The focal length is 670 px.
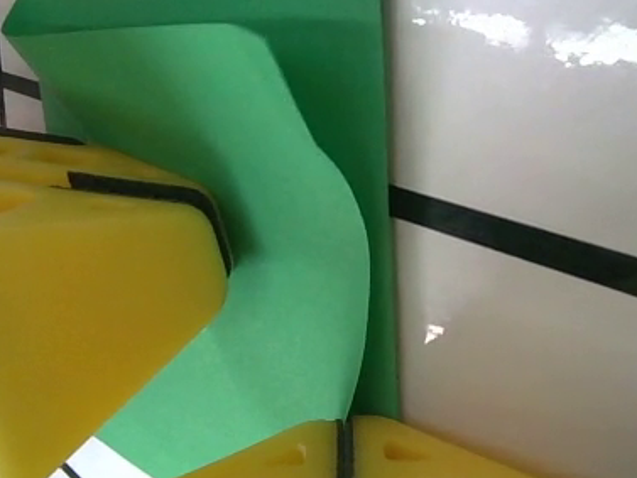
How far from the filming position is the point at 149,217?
0.085 m

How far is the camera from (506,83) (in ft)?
0.227

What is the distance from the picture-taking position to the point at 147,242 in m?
0.085

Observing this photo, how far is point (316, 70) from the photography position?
0.085 meters

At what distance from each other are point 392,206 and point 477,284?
0.048ft

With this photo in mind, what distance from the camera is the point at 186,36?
3.77 inches

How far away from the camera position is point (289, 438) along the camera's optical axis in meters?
0.084

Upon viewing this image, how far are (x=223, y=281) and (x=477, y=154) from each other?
40 mm

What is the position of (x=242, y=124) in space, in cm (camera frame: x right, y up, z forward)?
(-1.1, 1.6, 9.3)

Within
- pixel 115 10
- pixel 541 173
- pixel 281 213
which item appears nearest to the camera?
pixel 541 173

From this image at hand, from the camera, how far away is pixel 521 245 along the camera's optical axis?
73 mm

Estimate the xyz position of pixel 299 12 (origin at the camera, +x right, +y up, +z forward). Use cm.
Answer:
(-0.2, 2.9, 8.5)

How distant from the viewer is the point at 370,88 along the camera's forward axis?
0.079 metres

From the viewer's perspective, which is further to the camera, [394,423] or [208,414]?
[208,414]

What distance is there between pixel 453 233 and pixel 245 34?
0.125 ft

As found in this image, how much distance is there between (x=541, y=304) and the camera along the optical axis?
7.3 centimetres

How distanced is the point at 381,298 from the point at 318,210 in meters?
0.014

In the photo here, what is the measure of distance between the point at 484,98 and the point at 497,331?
2.7 centimetres

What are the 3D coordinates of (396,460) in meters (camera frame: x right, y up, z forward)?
(0.009, -0.026, 0.079)

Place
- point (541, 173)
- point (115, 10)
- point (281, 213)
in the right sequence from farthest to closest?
point (115, 10) > point (281, 213) > point (541, 173)

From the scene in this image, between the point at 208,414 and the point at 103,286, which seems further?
the point at 208,414
